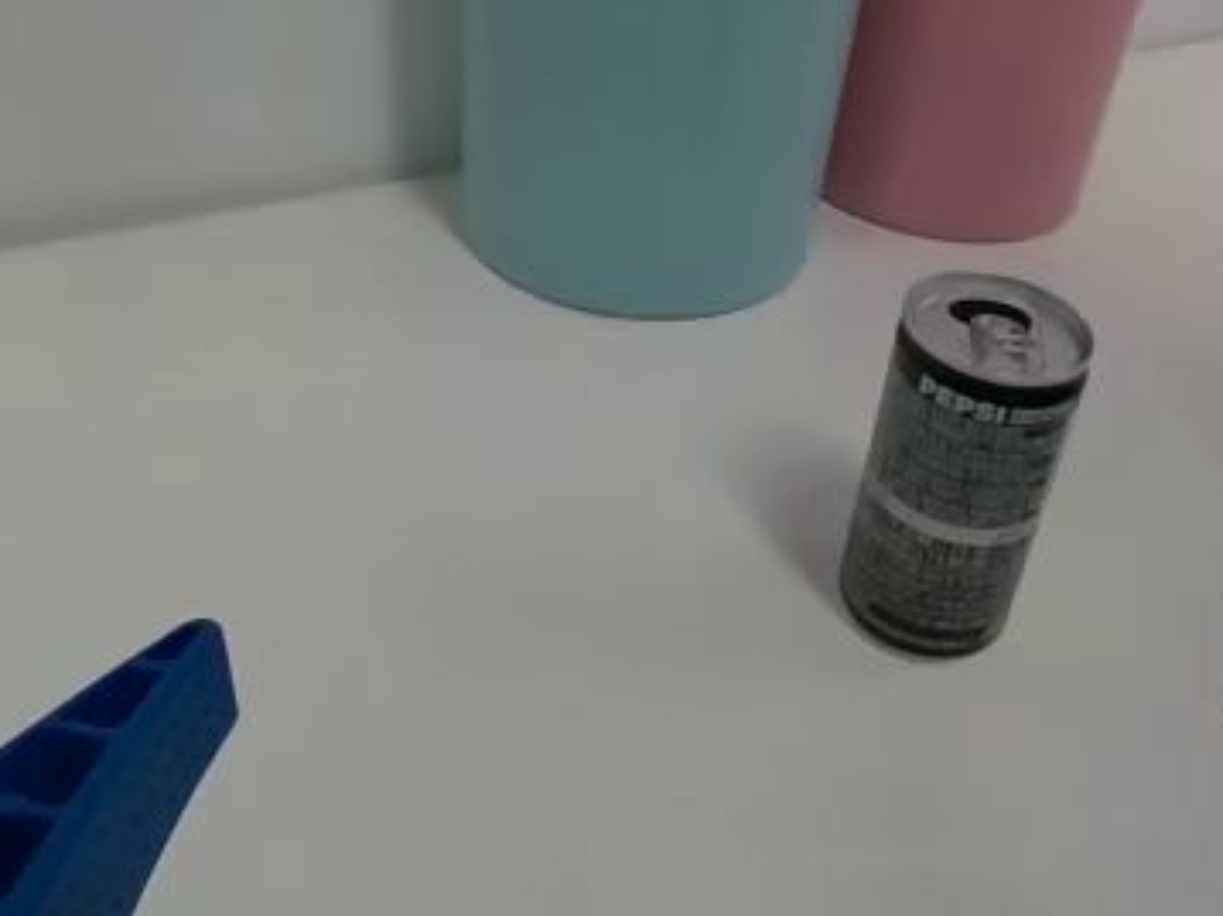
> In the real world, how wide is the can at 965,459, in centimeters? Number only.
5.1
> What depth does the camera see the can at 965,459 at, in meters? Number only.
0.357
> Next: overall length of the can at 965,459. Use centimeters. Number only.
11.4
